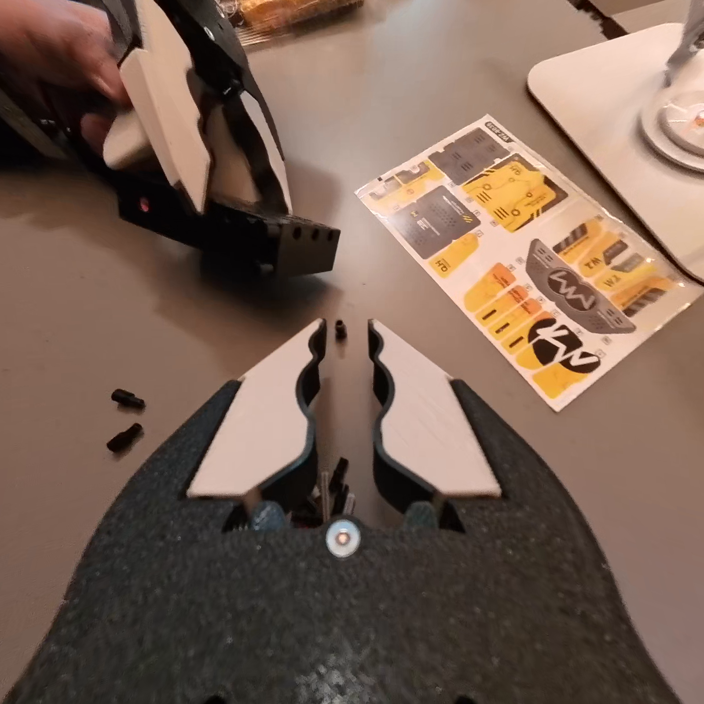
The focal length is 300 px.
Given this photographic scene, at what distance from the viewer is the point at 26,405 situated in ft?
0.565

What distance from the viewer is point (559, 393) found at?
16.6 cm

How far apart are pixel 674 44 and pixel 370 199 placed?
0.294 meters

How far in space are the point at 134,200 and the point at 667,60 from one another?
1.342 feet

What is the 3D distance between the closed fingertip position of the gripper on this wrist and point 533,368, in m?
0.109

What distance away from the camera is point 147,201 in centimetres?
14.8

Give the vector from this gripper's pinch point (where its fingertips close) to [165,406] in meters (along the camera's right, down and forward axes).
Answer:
(-0.107, 0.046, 0.017)

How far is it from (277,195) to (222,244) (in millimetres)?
68

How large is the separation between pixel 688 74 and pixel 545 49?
0.107 metres

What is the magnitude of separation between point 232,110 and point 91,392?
0.187 meters

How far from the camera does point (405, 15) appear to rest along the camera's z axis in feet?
0.900

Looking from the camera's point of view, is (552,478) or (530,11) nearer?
(552,478)

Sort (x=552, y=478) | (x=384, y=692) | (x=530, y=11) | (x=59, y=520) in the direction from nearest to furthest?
1. (x=384, y=692)
2. (x=552, y=478)
3. (x=59, y=520)
4. (x=530, y=11)

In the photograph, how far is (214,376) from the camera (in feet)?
0.573

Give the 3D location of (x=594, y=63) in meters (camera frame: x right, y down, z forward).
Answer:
(0.198, -0.236, 0.241)

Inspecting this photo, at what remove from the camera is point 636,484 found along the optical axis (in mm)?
150

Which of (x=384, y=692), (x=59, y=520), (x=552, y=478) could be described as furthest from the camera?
(x=59, y=520)

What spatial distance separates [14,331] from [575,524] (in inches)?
11.51

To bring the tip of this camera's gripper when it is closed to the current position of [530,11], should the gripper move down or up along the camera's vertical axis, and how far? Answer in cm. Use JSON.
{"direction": "up", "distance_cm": 29.8}

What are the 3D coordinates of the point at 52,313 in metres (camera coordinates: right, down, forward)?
(-0.193, -0.025, 0.190)

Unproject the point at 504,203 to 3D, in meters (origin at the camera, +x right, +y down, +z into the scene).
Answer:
(0.107, -0.104, 0.206)

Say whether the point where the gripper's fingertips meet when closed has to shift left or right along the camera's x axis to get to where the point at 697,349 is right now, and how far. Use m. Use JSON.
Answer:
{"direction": "right", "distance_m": 0.199}

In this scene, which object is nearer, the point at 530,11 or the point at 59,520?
the point at 59,520

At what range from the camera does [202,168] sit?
0.422ft

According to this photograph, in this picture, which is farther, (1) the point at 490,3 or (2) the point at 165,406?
(1) the point at 490,3

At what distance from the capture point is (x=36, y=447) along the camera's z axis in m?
0.165

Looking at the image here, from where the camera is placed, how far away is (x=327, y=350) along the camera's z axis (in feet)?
0.584
